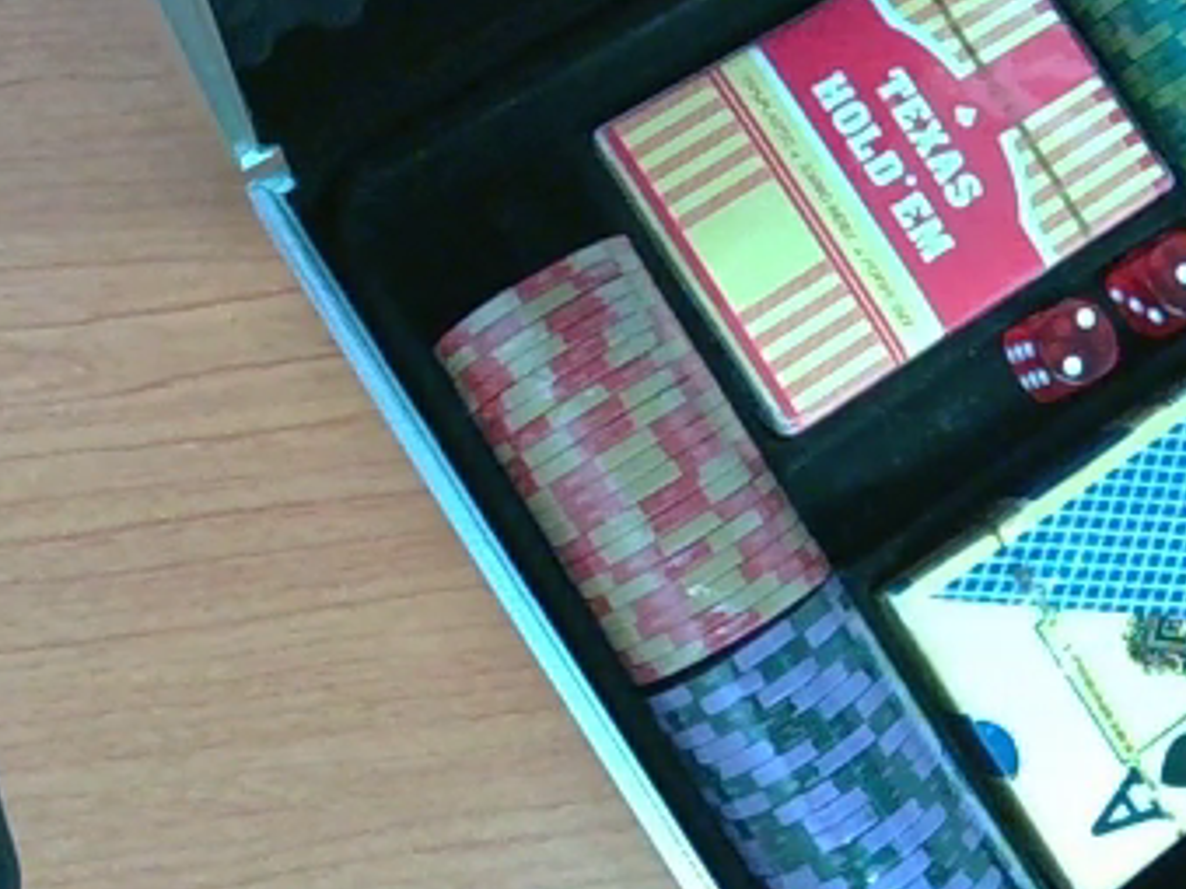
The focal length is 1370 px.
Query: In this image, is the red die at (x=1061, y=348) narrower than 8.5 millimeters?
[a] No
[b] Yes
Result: a
